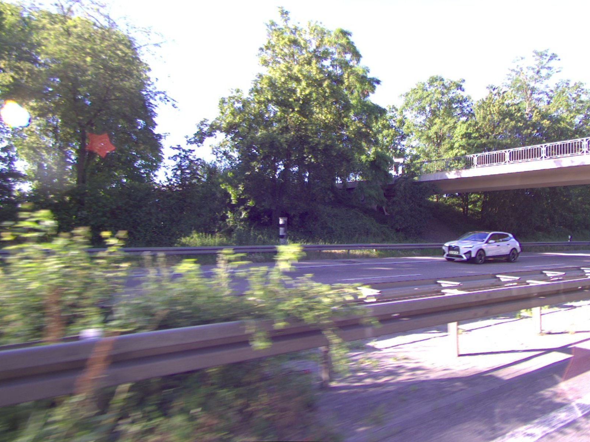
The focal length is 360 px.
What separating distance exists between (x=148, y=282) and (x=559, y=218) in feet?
165

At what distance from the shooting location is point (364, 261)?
57.8ft

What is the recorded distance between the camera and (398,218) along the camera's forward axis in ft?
92.3

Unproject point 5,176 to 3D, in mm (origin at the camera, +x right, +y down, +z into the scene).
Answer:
(-12499, -1828, 15427)

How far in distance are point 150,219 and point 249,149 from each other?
5959 millimetres

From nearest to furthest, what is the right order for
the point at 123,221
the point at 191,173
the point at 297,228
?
the point at 123,221 < the point at 191,173 < the point at 297,228

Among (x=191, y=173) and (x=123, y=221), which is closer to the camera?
(x=123, y=221)

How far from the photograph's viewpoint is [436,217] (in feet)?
118

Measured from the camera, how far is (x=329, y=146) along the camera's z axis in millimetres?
18236

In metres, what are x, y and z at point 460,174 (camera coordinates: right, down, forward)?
(12.58, -3.39, 27.89)

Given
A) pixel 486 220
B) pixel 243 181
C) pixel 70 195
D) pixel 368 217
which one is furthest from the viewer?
pixel 486 220

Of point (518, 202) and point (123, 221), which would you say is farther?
point (518, 202)

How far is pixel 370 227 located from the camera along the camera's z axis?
26.7 meters

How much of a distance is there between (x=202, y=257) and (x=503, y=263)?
47.9 ft

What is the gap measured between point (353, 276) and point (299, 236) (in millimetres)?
11360

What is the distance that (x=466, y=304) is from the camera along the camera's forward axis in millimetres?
4237

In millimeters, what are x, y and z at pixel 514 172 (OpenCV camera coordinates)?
(15589, -3277, 26138)

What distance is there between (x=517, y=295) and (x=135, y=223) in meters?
17.0

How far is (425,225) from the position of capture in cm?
3328

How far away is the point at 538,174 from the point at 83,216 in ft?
89.7

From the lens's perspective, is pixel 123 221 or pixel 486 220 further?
pixel 486 220

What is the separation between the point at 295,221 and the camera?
24428 mm

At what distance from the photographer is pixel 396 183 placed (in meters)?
28.3
